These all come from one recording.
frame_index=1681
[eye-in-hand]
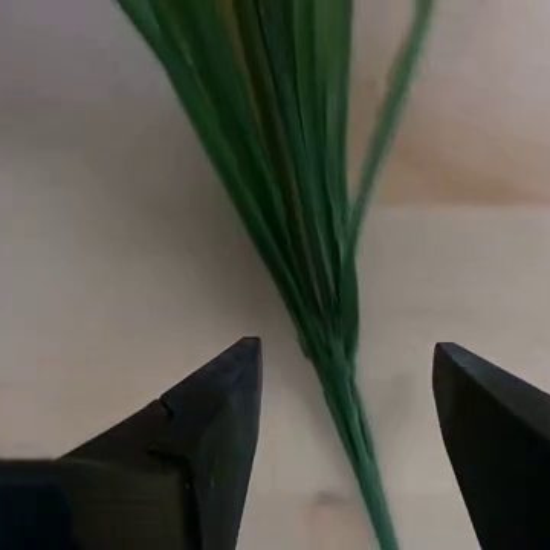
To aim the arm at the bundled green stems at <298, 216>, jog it 1 cm to the left and 3 cm up.
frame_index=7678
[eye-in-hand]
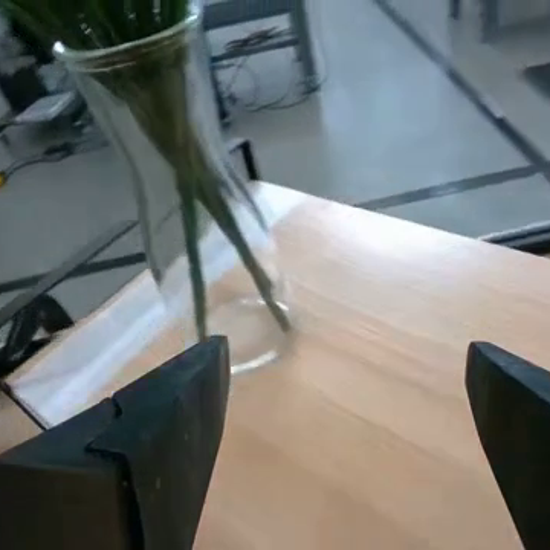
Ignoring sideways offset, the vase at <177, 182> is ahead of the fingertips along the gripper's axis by 7 cm.
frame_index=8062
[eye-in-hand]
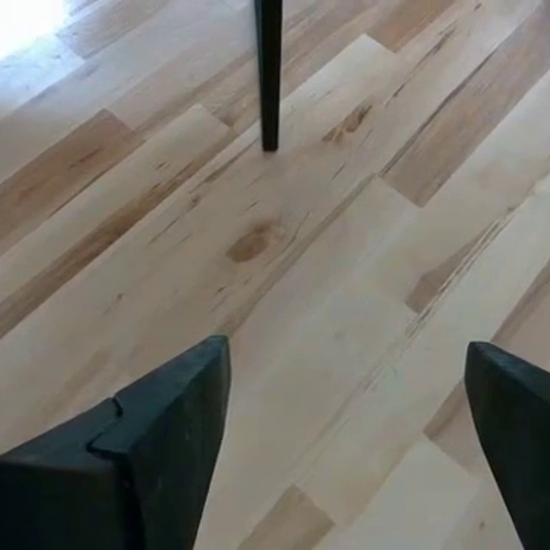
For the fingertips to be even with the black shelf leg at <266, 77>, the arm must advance 21 cm.
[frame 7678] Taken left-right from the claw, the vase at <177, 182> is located 6 cm to the left.
